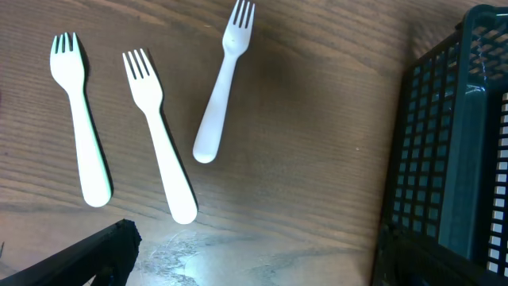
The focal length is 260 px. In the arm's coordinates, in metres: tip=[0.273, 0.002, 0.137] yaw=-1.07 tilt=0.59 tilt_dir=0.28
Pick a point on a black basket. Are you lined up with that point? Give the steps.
Black basket: at (445, 206)
Where the gripper would land: (231, 198)
Gap right in the image ≈ 0.145 m
Gap up in the image ≈ 0.001 m
Image right, in the arm's axes = (cos(yaw), sin(yaw)) = (cos(-1.07), sin(-1.07)) = (0.480, -0.877)
Image up, in the arm's axes = (-sin(yaw), cos(yaw)) = (0.877, 0.480)
Move = gap right × image right + gap up × image up = 0.145 × (0.480, -0.877) + 0.001 × (0.877, 0.480) = (0.070, -0.127) m
New position = tip + move = (0.273, 0.002) + (0.070, -0.127) = (0.343, -0.125) m
Length of the move = √(0.070² + (-0.127)²) = 0.145 m
Lined up (within 0.02 m)? 0.145 ≥ 0.02, so no
